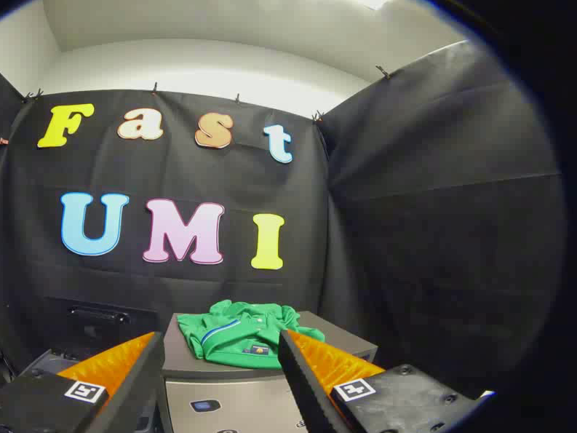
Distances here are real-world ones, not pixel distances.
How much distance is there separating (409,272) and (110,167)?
1304mm

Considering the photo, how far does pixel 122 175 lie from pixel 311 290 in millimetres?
1088

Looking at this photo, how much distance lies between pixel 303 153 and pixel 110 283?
3.952 feet

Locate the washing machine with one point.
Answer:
(233, 415)

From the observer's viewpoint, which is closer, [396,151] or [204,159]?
[396,151]

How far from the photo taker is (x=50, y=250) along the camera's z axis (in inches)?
23.58

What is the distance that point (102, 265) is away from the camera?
71.5cm

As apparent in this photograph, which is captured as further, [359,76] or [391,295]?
[359,76]

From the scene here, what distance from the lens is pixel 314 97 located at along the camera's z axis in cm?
153.2

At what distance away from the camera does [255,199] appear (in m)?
1.124

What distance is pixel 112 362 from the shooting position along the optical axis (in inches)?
2.79

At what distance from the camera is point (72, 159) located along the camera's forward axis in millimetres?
732

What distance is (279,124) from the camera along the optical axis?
1307 millimetres

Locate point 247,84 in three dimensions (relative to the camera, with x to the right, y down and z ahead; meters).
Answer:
(-0.194, -0.994, 1.318)

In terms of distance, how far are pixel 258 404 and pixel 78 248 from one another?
0.939 meters

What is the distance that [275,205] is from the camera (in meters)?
1.159

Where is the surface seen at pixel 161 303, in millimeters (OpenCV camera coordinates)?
(-500, 405, 803)

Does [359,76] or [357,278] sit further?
[359,76]
